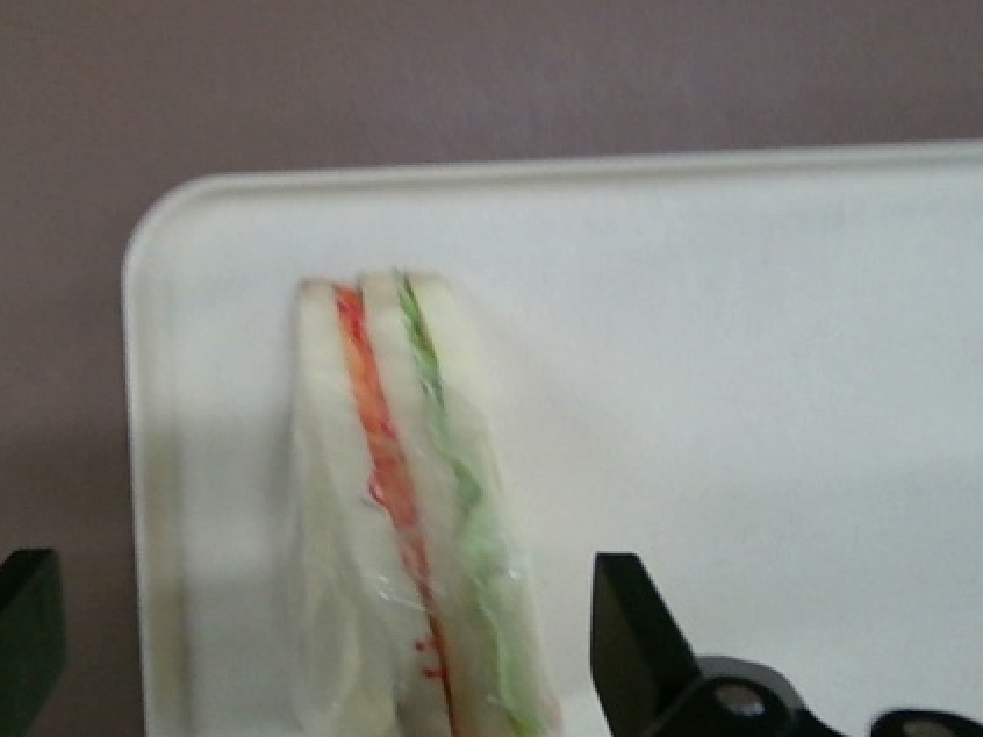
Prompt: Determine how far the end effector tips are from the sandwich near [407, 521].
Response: 10.5 centimeters

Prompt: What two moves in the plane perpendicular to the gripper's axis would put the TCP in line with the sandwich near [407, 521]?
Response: right 1.5 centimeters, down 3.6 centimeters

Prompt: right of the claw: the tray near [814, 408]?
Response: yes

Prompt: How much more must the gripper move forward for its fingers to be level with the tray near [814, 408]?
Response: 12.3 centimeters

